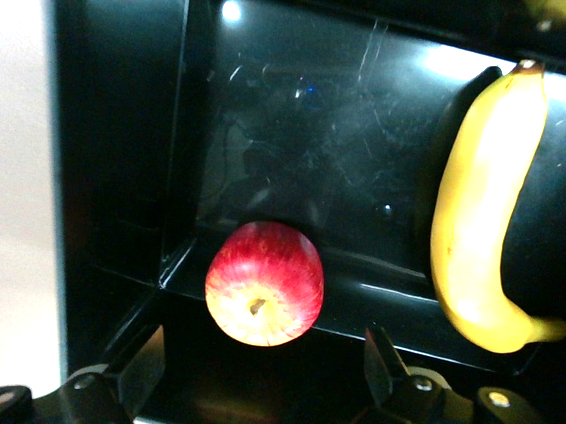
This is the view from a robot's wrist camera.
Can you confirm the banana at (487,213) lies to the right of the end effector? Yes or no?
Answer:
yes
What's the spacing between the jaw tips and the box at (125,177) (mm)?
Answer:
113 mm
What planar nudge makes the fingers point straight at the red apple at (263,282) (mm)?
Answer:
2 mm left, 23 mm up
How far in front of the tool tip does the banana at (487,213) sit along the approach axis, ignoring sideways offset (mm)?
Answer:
27 mm
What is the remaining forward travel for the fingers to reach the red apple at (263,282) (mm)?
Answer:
26 mm
